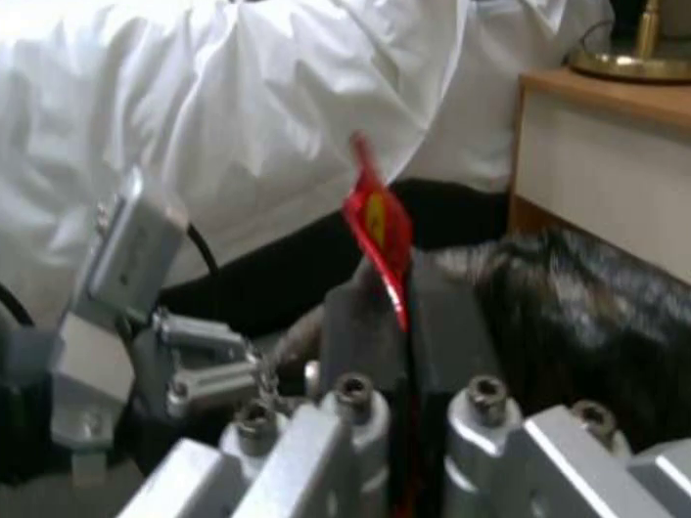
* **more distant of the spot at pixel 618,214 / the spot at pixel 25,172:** The spot at pixel 618,214.
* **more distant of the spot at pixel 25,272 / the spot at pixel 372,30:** The spot at pixel 372,30.
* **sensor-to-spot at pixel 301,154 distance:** 63.7 cm.
